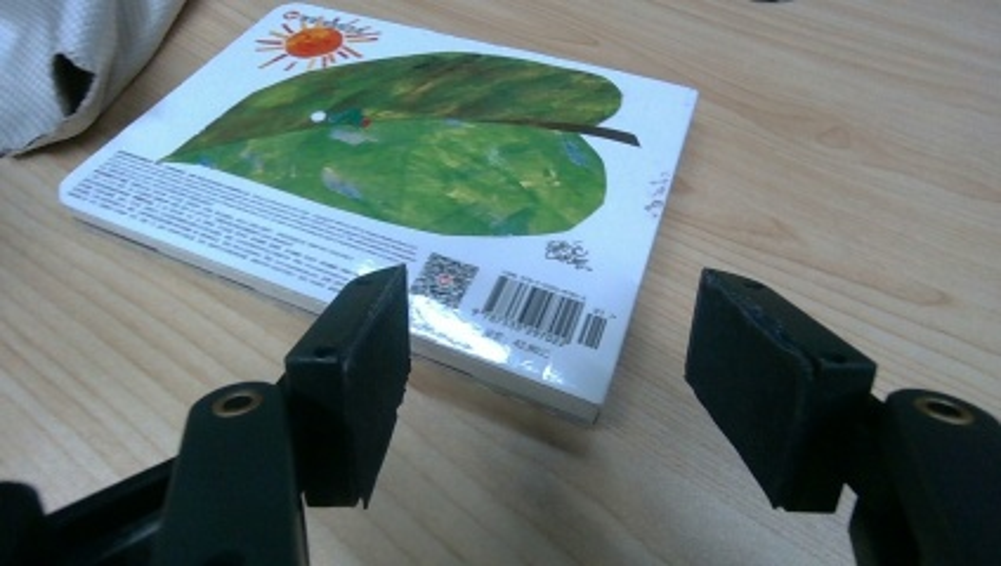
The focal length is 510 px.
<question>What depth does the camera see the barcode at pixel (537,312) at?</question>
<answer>13.4cm</answer>
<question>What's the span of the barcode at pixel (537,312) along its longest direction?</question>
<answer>2.4cm</answer>
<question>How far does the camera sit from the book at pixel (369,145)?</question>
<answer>16.9cm</answer>
